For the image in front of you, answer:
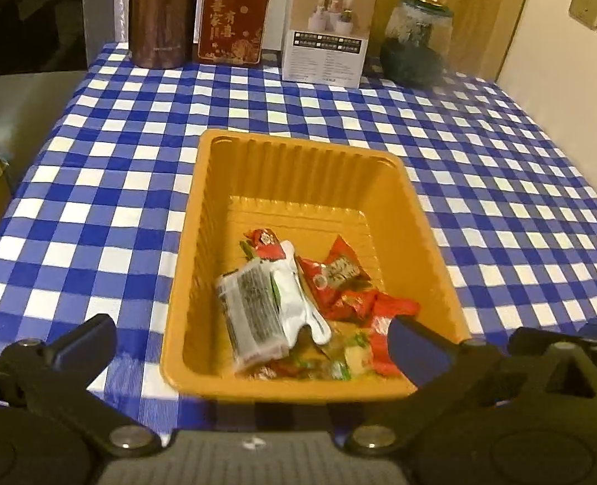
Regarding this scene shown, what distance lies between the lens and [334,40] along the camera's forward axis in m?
0.607

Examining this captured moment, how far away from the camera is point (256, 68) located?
66.9 cm

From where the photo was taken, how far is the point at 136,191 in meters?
0.408

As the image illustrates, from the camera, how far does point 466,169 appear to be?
0.561m

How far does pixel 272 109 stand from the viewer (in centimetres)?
58.1

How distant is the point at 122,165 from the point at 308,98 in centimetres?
31.9

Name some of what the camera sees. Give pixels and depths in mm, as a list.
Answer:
- blue-checked table (514,177): 578 mm
- orange tray (422,221): 372 mm

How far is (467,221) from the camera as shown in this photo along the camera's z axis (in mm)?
481

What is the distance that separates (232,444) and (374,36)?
827 millimetres

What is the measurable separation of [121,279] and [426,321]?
0.852 ft

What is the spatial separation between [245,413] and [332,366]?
0.073 meters

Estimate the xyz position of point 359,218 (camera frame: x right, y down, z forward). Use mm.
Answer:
(68, -27, 454)

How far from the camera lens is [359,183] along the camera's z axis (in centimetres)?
44.5

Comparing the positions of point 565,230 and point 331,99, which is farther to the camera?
point 331,99

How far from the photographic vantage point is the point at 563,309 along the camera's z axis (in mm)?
405

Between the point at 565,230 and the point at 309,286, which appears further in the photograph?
the point at 565,230

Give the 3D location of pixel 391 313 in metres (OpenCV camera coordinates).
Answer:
(0.077, 0.058, 0.333)

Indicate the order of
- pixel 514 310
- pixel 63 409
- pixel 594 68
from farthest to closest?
pixel 594 68 → pixel 514 310 → pixel 63 409
